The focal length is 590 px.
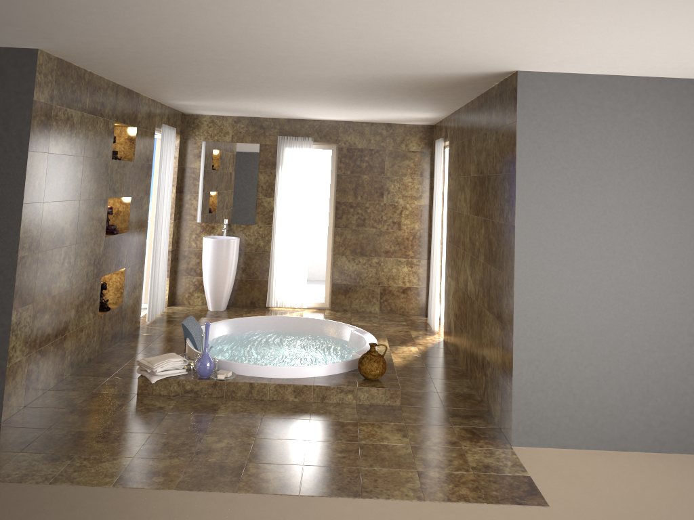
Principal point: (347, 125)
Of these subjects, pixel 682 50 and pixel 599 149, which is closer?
pixel 682 50

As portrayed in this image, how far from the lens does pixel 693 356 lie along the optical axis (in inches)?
153

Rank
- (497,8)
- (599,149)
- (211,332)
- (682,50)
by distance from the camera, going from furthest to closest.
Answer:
1. (211,332)
2. (599,149)
3. (682,50)
4. (497,8)

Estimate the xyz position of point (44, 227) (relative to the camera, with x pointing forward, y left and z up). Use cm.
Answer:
(427, 221, -75)

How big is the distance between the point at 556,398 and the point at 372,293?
396cm

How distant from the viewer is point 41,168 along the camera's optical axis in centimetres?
418

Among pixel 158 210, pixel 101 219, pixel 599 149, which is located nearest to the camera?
pixel 599 149

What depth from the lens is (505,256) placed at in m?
4.16

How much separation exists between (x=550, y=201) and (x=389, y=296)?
4138 millimetres

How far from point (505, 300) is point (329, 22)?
239 centimetres

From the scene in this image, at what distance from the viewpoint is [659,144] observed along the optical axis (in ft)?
13.2

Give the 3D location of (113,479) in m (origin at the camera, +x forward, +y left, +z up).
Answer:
(3.19, 1.27, -1.93)

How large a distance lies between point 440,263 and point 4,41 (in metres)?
5.53

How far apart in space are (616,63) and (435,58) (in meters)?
1.14

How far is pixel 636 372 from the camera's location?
153 inches

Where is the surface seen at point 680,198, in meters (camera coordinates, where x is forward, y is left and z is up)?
(4.00, -2.27, -0.50)

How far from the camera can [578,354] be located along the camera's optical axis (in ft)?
12.8

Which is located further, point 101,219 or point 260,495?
point 101,219

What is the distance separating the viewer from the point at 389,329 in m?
6.80

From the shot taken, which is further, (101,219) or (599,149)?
(101,219)

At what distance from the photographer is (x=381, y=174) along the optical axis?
7.81m

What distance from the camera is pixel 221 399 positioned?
4.41 metres

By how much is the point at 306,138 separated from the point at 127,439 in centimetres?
460
